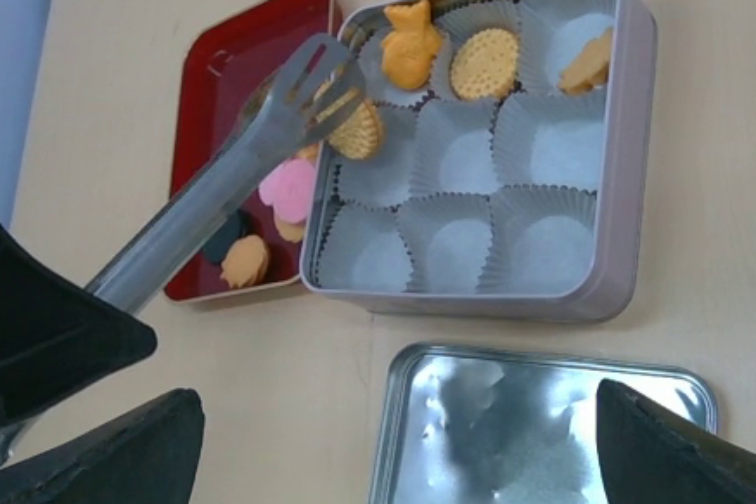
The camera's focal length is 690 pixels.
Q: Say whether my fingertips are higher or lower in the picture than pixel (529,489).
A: Higher.
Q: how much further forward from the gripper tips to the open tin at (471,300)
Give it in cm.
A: 14 cm.
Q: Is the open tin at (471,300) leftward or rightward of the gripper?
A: Right.
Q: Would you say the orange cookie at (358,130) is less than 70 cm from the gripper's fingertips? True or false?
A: True.
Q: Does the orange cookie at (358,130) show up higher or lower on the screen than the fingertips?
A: Higher.
